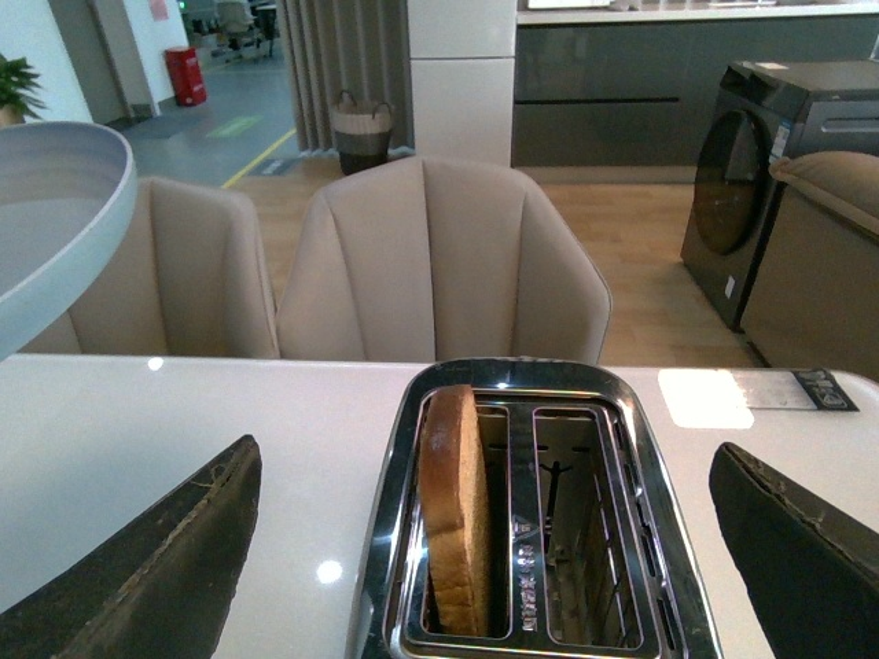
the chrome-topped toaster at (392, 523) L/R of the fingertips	left
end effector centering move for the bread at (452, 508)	left: 0.3 cm and down: 11.2 cm
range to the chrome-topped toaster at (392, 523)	26.7 cm
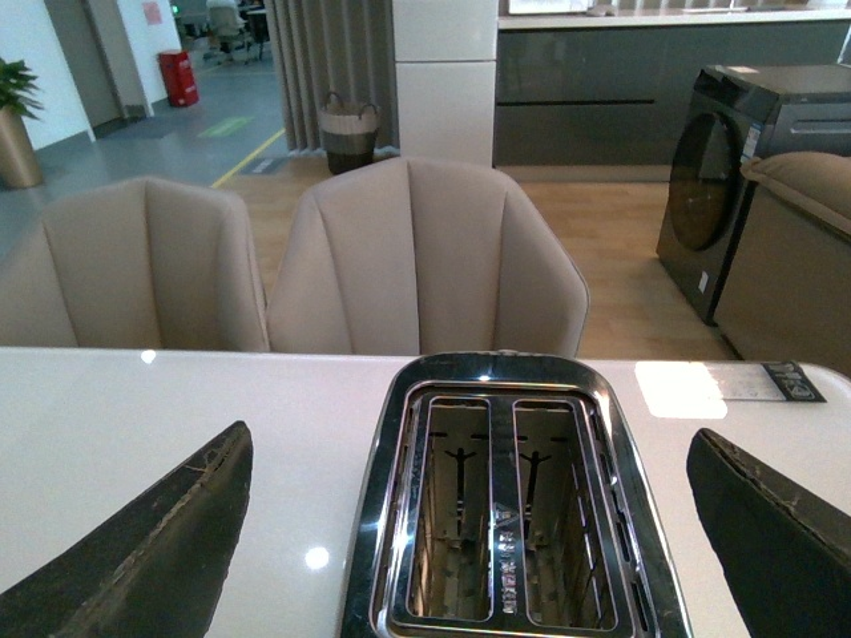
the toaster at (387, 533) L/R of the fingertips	left
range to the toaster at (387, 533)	25.9 cm
